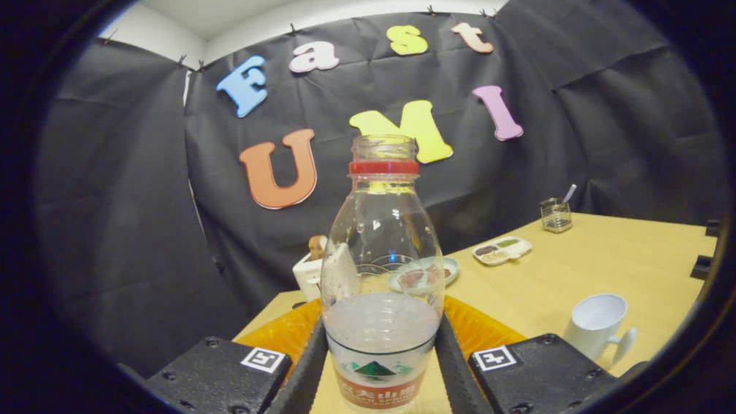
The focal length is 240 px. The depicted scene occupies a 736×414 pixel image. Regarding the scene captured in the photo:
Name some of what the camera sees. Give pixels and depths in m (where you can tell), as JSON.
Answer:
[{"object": "label band", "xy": [378, 394]}, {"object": "bottle", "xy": [381, 261], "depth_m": 0.092}]

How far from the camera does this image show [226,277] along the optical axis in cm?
81.9

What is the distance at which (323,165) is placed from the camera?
85.5 centimetres

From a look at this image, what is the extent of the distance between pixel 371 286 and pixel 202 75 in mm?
1491

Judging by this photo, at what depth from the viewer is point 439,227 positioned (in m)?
0.833

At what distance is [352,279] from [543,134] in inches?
46.78

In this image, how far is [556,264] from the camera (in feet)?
1.367

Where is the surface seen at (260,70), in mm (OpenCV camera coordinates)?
(-529, -749, 876)

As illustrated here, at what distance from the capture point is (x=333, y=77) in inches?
34.33

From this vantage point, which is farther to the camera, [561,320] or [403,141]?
[561,320]

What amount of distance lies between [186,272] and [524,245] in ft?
3.761

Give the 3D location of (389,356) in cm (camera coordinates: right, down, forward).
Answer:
(0.9, 7.8, 8.8)

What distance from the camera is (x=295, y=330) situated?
3.93 inches

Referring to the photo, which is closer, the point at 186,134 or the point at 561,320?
the point at 561,320

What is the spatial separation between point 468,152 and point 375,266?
2.905ft

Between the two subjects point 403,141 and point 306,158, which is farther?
point 306,158

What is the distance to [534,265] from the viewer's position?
0.463 m

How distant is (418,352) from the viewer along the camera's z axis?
0.092m
